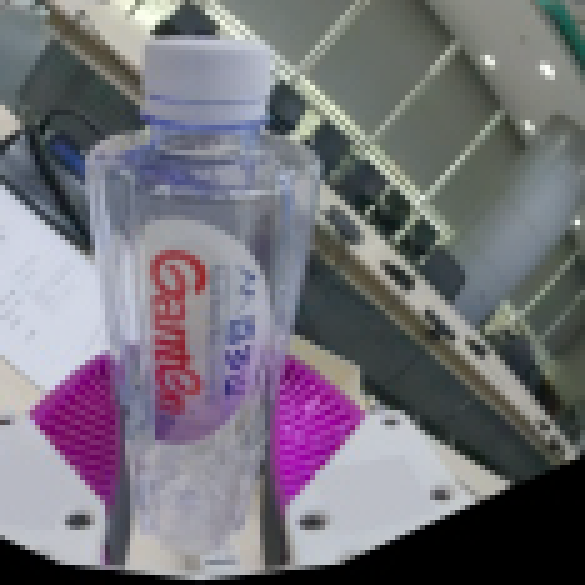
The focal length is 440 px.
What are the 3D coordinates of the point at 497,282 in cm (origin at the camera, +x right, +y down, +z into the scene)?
(224.7, 2.2, 439.6)

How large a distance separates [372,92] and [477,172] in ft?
7.305

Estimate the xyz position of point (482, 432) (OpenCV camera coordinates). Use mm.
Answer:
(1530, 1183, 3075)

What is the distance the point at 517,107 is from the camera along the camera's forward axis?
4991mm

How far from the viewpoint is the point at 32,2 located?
3010 mm

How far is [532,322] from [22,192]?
9167mm

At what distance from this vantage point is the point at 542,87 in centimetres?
381.8

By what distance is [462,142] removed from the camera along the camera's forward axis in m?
5.736

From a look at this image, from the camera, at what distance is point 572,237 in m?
6.939

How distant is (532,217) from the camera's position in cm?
410.7

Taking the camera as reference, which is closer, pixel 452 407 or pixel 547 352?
pixel 452 407

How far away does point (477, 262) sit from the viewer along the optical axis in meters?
4.390

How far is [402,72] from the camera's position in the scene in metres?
4.941

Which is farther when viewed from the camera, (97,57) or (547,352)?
(547,352)

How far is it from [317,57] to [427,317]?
3847 millimetres

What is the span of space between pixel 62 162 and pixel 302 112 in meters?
4.691

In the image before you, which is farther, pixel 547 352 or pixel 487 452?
pixel 547 352

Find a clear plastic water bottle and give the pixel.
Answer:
(202, 277)
